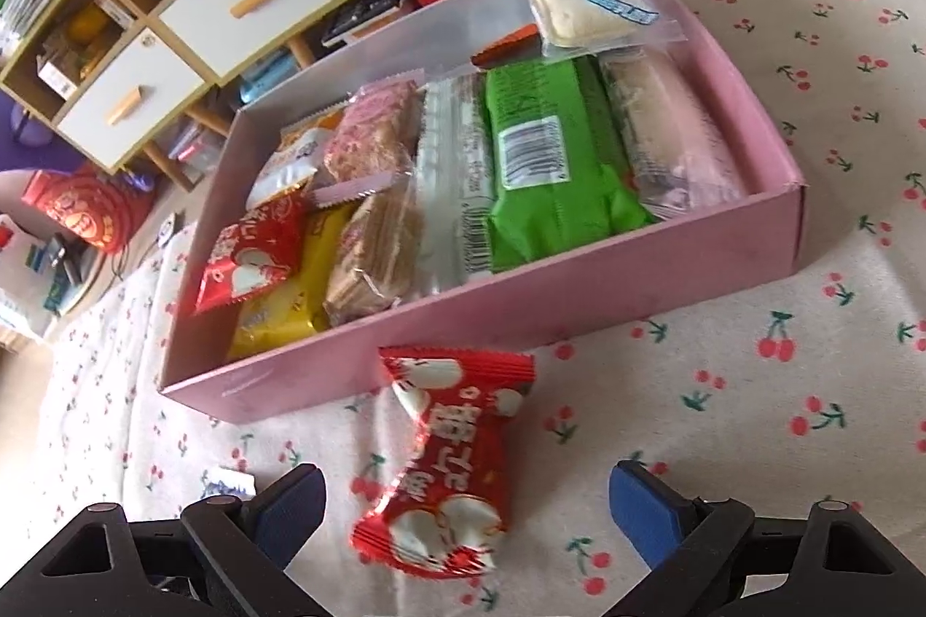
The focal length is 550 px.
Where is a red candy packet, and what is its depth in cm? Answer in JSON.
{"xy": [440, 519], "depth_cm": 16.1}
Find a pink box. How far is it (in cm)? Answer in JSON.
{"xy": [723, 250], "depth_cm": 14.4}
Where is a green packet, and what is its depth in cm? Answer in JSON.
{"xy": [562, 167], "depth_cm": 16.0}
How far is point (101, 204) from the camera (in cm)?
117.3
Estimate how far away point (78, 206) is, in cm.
114.0
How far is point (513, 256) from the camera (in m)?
0.17
